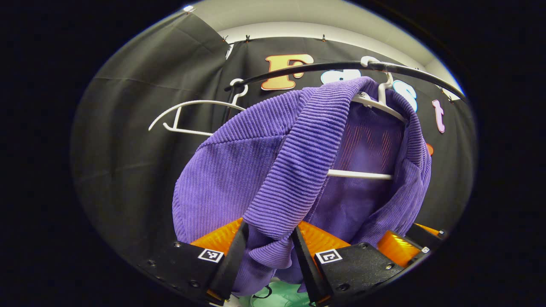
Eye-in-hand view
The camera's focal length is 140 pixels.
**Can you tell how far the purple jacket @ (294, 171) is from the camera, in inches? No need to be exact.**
Maybe 4 inches.

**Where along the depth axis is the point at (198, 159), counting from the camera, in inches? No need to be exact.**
Around 4 inches.

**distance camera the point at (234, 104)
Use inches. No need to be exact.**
13 inches or so.

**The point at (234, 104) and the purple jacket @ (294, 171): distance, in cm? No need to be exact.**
Around 31 centimetres, point to point.

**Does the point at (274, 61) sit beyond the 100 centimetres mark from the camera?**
No.

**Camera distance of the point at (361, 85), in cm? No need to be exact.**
It's roughly 10 centimetres from the lens.

